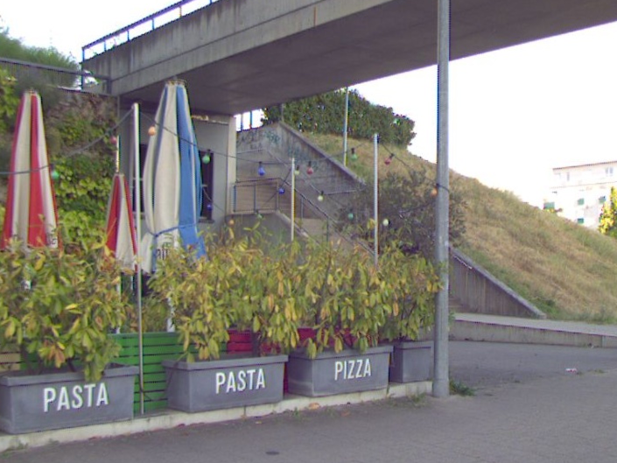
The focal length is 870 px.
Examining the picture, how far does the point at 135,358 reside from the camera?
7.51 metres

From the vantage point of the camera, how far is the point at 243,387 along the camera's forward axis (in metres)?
7.56

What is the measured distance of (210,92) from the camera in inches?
864

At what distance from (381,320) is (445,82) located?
249 cm

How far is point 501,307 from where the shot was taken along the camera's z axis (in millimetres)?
20442

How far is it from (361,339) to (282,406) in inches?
39.7

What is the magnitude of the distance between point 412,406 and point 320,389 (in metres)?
0.89

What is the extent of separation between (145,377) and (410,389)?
281 centimetres

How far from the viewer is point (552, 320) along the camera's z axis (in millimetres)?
17798

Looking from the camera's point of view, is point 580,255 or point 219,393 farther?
point 580,255

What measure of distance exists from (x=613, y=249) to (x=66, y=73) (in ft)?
60.1

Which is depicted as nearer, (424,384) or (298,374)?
(298,374)

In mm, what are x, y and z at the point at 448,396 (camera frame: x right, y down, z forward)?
(1418, 1609, 8640)

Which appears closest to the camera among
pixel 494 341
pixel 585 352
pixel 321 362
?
pixel 321 362

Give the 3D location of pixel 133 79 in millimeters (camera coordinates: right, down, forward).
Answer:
(-4209, -3543, 21569)

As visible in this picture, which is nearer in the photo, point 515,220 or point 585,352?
point 585,352

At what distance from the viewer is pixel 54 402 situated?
6582 millimetres

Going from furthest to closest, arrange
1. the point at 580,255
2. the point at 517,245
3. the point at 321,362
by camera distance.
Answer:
the point at 580,255
the point at 517,245
the point at 321,362

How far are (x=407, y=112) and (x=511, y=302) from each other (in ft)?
42.9

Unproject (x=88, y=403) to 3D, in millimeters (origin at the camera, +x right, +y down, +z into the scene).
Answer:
(-1676, 1276, 6729)

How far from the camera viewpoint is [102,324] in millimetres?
6683

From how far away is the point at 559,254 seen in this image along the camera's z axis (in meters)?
25.5

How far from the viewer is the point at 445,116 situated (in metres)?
8.90
